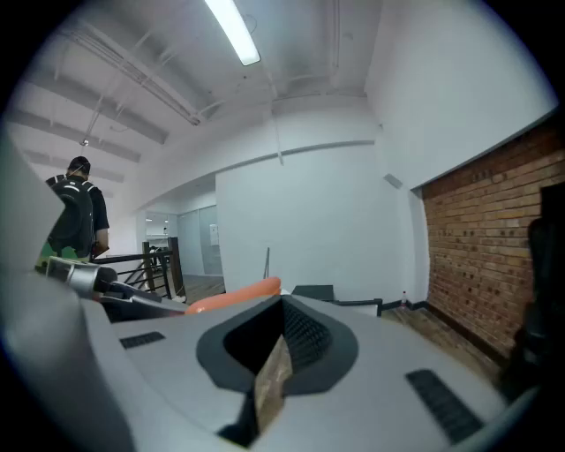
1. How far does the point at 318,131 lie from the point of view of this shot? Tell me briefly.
148 cm.
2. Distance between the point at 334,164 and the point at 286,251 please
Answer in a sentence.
My estimate is 120 cm.
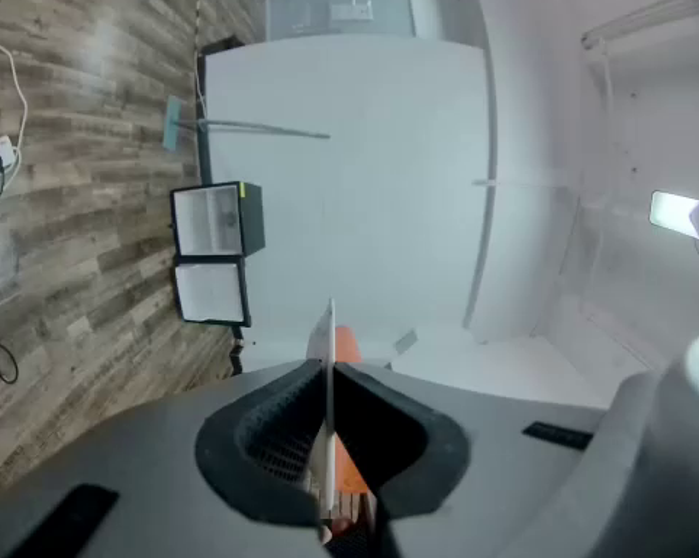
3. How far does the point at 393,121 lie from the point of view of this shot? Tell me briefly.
121 cm.
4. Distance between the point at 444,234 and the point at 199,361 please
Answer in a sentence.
My estimate is 201 cm.
